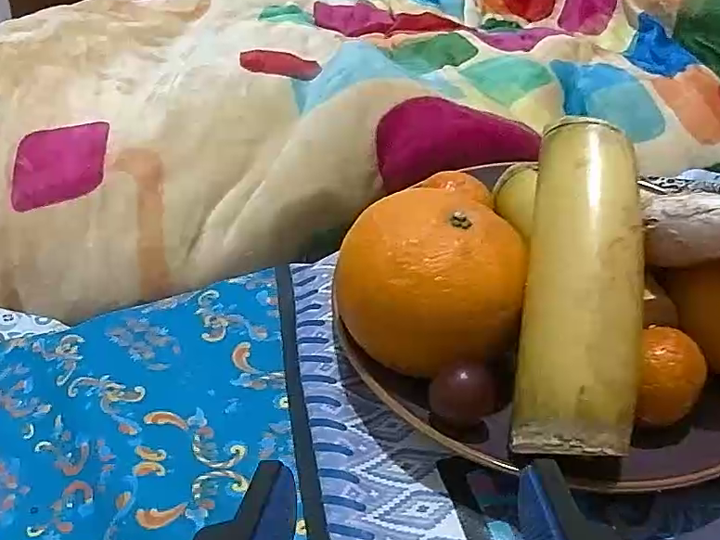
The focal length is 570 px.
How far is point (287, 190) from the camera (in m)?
0.38
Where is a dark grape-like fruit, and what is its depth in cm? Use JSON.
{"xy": [462, 392], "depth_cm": 16.1}
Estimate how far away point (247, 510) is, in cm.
9.5
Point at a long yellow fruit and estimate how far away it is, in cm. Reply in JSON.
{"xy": [581, 289], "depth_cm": 14.9}
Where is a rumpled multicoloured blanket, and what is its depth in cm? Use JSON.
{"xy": [316, 104], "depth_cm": 41.0}
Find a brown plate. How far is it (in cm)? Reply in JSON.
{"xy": [706, 452], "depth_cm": 15.9}
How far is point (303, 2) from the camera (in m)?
0.76
